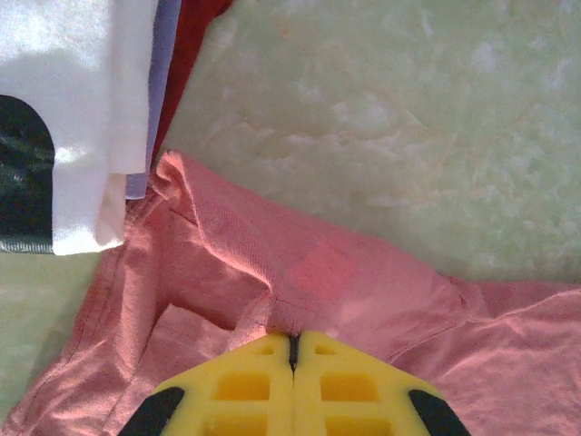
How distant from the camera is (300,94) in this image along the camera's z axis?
0.726 ft

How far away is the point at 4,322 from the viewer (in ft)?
0.633

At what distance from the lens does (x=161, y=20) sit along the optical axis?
14.8cm

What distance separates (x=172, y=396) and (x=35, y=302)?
18.1 cm

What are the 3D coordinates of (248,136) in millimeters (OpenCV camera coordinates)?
(-26, -49, 216)

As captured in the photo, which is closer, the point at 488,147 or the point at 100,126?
the point at 100,126

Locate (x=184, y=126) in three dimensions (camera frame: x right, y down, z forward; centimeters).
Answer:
(-6.1, -5.3, 20.6)

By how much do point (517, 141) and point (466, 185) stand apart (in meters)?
0.056

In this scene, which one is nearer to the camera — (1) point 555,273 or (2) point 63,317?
(2) point 63,317

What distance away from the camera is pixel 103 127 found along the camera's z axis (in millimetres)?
114

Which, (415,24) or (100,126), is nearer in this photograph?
(100,126)

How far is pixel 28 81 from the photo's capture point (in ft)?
0.316

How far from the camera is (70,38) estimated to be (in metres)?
0.097

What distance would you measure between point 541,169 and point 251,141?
22.8 cm

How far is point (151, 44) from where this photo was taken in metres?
0.123

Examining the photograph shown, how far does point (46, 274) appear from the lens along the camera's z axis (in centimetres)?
19.6

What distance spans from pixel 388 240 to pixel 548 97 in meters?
0.170

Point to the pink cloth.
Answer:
(363, 282)
